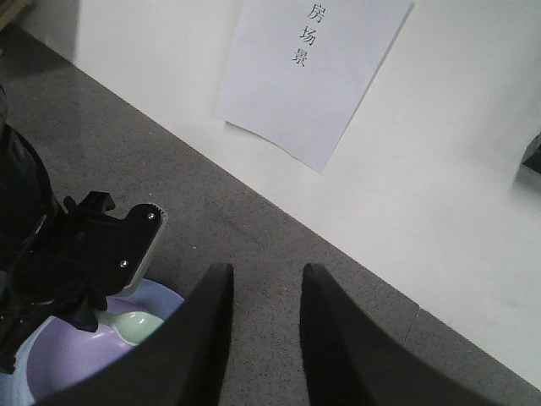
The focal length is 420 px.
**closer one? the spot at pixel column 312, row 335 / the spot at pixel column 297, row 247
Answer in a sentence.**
In this photo, of the spot at pixel column 312, row 335 and the spot at pixel column 297, row 247, the one closer to the camera is the spot at pixel column 312, row 335.

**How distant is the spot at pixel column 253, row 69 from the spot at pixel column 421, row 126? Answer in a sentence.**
The segment joining the spot at pixel column 421, row 126 and the spot at pixel column 253, row 69 has a length of 265 millimeters.

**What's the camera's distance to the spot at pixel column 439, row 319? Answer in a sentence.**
The depth of the spot at pixel column 439, row 319 is 673 millimeters.

